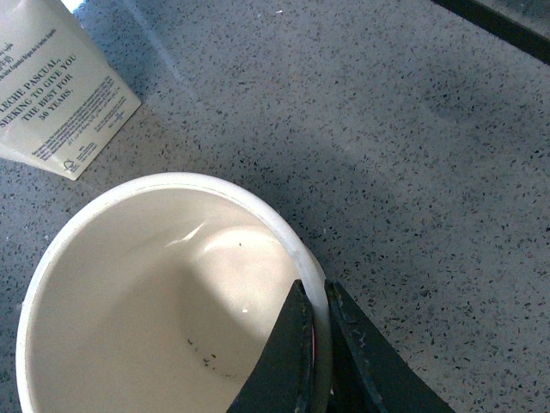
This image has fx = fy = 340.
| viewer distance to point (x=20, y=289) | 22cm. |
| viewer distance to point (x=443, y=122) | 21cm. |
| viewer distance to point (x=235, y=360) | 16cm. |
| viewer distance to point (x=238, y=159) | 23cm. |
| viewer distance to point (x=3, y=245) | 23cm. |
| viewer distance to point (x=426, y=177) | 21cm. |
